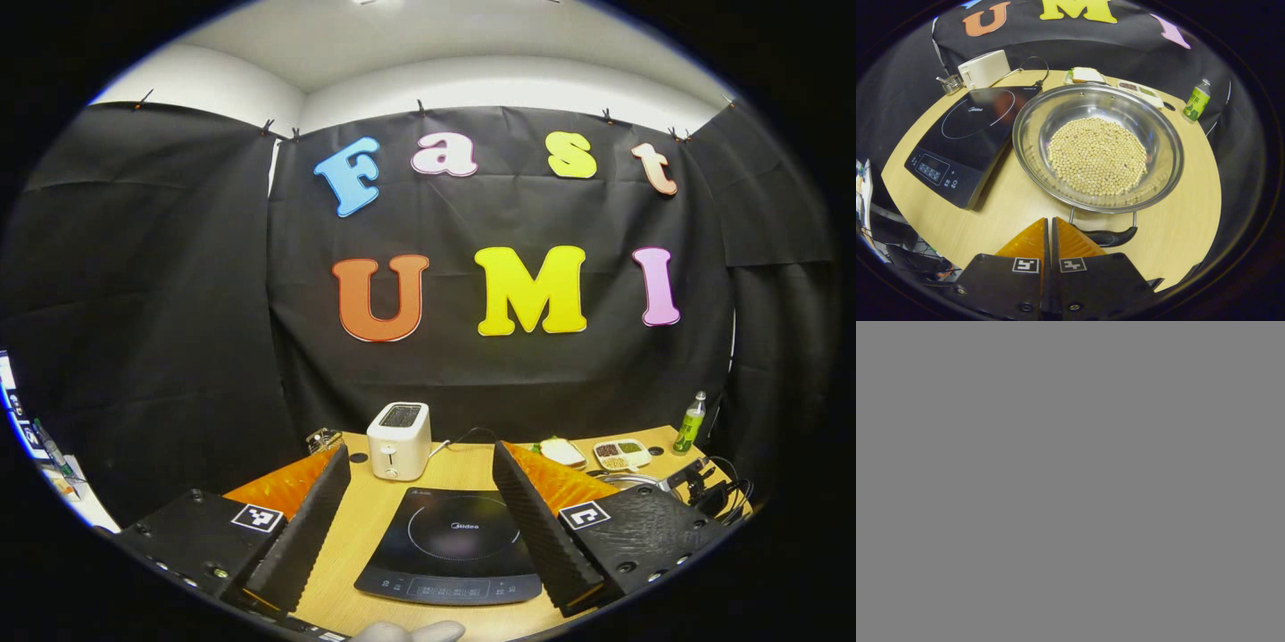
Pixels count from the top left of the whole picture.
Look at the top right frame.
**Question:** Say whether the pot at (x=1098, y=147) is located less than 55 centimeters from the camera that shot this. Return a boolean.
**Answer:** true

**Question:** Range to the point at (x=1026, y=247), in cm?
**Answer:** 8.2 centimeters.

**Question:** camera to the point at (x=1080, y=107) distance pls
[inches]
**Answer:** About 12.0 inches from the camera.

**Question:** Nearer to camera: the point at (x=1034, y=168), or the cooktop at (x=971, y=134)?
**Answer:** The closer one is the point at (x=1034, y=168).

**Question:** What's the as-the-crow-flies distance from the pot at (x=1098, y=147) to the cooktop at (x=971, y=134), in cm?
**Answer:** Approximately 24.7 centimeters.

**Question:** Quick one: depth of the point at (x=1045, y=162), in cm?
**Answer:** That's 24.0 centimeters.

